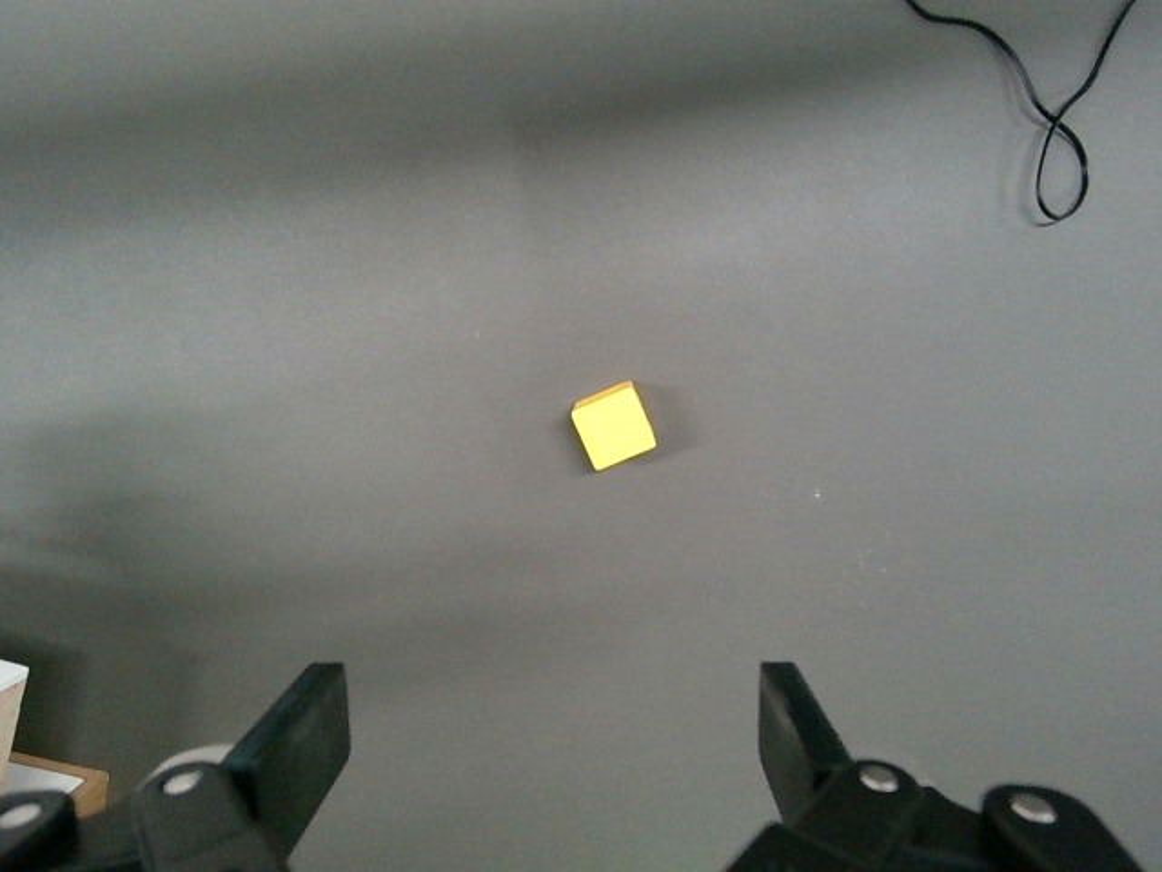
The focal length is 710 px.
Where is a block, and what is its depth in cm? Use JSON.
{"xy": [612, 426], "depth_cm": 53.2}
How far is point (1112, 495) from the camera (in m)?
0.574
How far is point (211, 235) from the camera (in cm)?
57.2
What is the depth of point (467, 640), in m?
0.623
